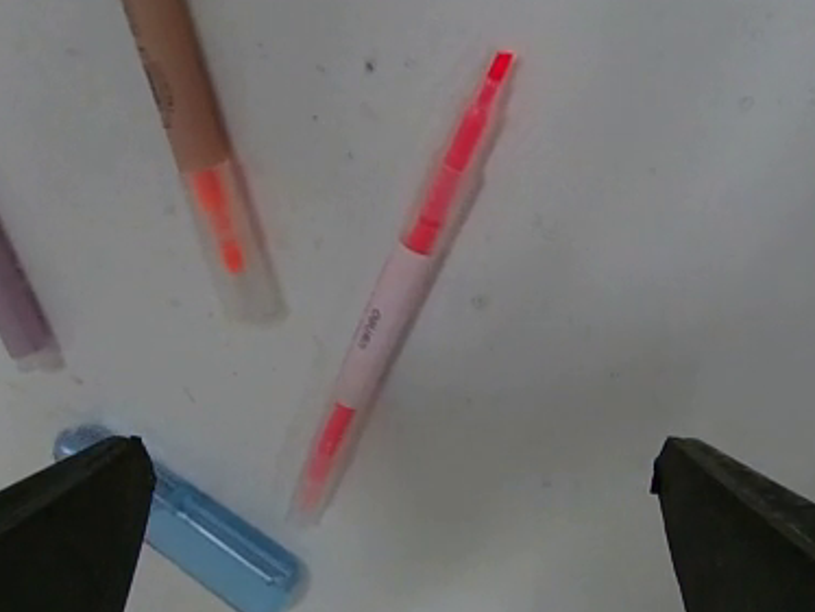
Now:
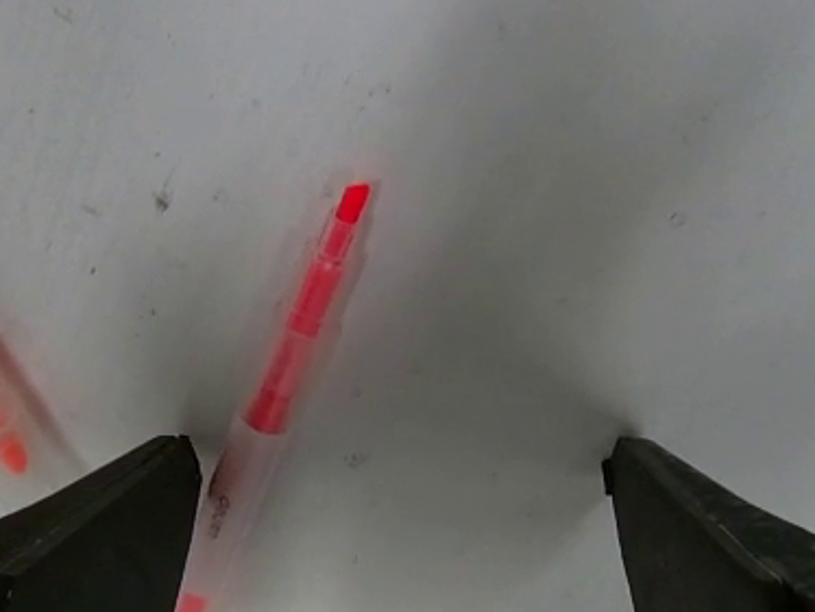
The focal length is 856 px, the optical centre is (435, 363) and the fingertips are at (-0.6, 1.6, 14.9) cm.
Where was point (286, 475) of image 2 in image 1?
[426, 304]
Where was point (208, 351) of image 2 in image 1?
[383, 187]
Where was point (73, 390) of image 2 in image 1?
[283, 214]
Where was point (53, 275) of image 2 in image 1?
[287, 119]
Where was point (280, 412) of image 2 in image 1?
[428, 236]
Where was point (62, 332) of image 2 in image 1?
[285, 166]
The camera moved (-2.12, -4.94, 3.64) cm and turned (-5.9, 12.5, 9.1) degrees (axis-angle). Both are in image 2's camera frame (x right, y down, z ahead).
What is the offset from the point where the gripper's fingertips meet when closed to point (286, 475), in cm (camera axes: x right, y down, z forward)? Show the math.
Same point in image 1: (426, 304)
Lens distortion: small
Without the rotation = (426, 304) rotated by (5.9, -12.5, -9.1) degrees = (218, 229)
Disparity in y = 229 - 475 = -246 px
Pixels from centre = 229 - 363 = -134 px
Depth = (focal length · move down - pixels from centre · move ahead) / disparity = (856 · (-4.94) - (-134) · 3.64) / (-246) = (-4228.64 - (-487.76)) / (-246) = -3740.88 / (-246) = 15.2 cm
Right of the camera = (x - centre x) · depth / focal length = (286 - 435) · 15.2 / 856 = -2.6 cm
Down from the camera = (y - centre y) · depth / focal length = (475 - 363) · 15.2 / 856 = 2.0 cm
Offset = (right, down, depth) - fingertips = (-2.6, 2.0, 15.2) - (-0.6, 1.6, 14.9) = (-2.0, 0.4, 0.3) cm
Would the fingertips close on that exact spot? maybe
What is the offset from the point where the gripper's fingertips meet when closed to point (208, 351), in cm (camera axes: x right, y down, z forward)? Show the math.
Same point in image 1: (383, 187)
Lens distortion: small
Without the rotation = (383, 187) rotated by (5.9, -12.5, -9.1) degrees = (149, 110)
Disparity in y = 110 - 351 = -241 px
Pixels from centre = 110 - 363 = -253 px
Depth = (focal length · move down - pixels from centre · move ahead) / disparity = (856 · (-4.94) - (-253) · 3.64) / (-241) = (-4228.64 - (-920.92)) / (-241) = -3307.72 / (-241) = 13.7 cm
Right of the camera = (x - centre x) · depth / focal length = (208 - 435) · 13.7 / 856 = -3.6 cm
Down from the camera = (y - centre y) · depth / focal length = (351 - 363) · 13.7 / 856 = -0.2 cm
Offset = (right, down, depth) - fingertips = (-3.6, -0.2, 13.7) - (-0.6, 1.6, 14.9) = (-3.0, -1.8, -1.2) cm
Would the fingertips close on that exact spot? no
